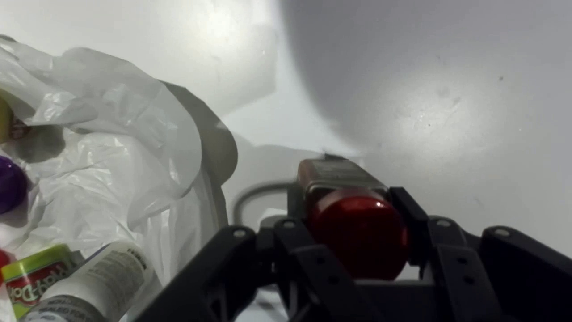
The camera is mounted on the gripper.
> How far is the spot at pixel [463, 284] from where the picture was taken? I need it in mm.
86 millimetres.
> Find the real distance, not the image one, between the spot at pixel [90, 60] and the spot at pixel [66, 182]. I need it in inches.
4.4 inches.
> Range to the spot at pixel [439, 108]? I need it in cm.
23.1 centimetres.
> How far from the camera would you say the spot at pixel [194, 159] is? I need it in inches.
7.8 inches.
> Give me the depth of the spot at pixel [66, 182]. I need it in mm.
246 millimetres.
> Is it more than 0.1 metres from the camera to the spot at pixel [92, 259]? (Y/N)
Y.
